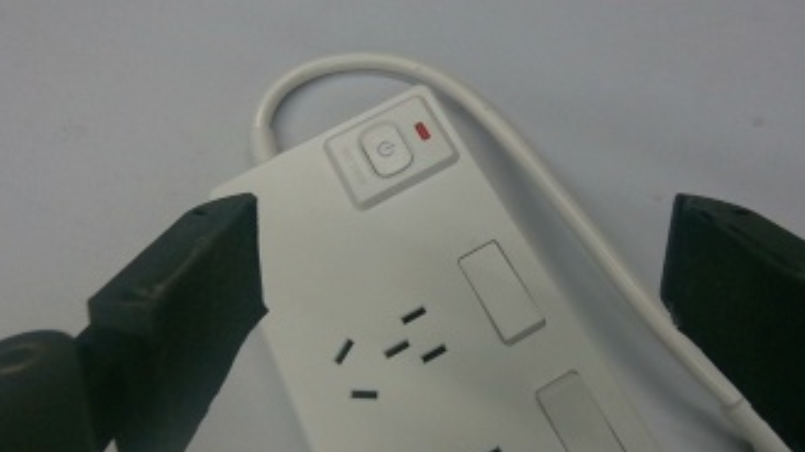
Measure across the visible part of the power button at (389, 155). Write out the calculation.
True size ≈ 1.7 cm
Endpoints: (374, 128), (398, 171)
Size in pixels = √((398 - 374)² + (171 - 128)²) = 49 px
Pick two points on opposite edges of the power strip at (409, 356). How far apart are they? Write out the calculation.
True size ≈ 8.3 cm
Endpoints: (302, 423), (543, 274)
Size in pixels = √((543 - 302)² + (423 - 274)²) = 283 px
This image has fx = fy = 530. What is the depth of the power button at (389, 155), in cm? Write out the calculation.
Depth = focal length · true size / size in pixels = 530 · 1.7 / 49 = 18.4 cm
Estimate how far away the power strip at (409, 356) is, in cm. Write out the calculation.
Depth = focal length · true size / size in pixels = 530 · 8.3 / 283 = 15.5 cm
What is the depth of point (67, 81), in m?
0.229
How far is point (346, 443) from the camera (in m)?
0.149
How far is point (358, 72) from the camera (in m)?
0.218
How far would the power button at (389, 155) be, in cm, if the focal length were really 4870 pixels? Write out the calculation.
Depth = focal length · true size / size in pixels = 4870 · 1.7 / 49 = 169.0 cm
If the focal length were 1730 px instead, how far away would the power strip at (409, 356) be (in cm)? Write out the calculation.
Depth = focal length · true size / size in pixels = 1730 · 8.3 / 283 = 50.7 cm
